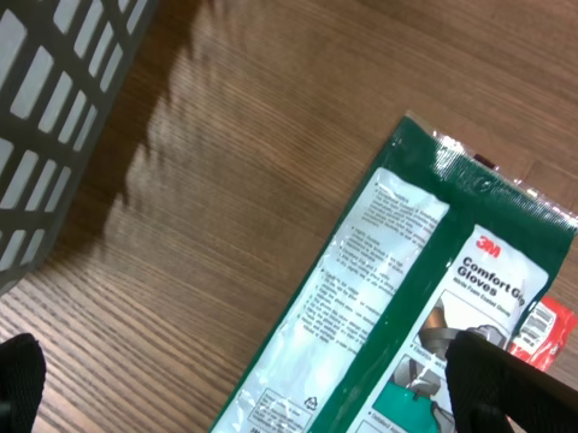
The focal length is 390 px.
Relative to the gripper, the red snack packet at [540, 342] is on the right.
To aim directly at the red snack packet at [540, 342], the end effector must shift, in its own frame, down.
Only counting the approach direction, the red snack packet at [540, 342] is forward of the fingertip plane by 12 centimeters.
